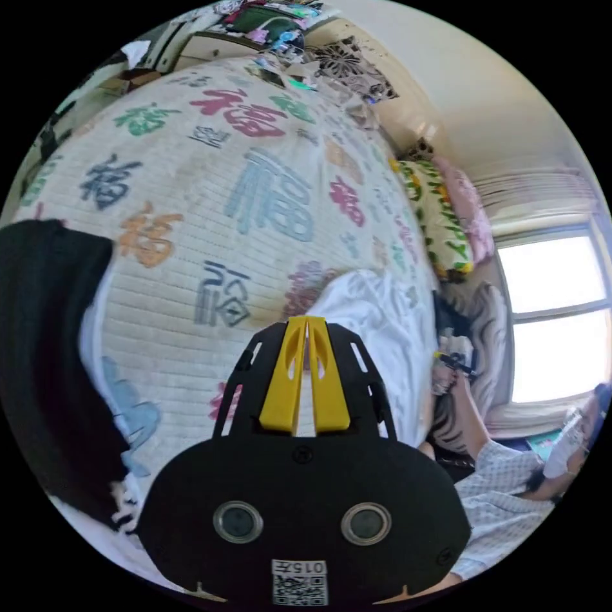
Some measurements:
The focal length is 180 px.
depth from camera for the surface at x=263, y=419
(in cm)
5.9
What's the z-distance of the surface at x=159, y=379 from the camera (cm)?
12.6
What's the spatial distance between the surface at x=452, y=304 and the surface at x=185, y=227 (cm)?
134.7
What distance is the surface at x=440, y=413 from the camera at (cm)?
65.6
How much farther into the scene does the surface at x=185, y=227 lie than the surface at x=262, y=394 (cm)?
8.7
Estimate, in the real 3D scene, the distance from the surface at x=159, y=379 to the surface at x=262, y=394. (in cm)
13.5
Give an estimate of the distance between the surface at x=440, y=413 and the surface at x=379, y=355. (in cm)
74.5
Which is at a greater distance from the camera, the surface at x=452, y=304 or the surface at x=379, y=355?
surface at x=452, y=304
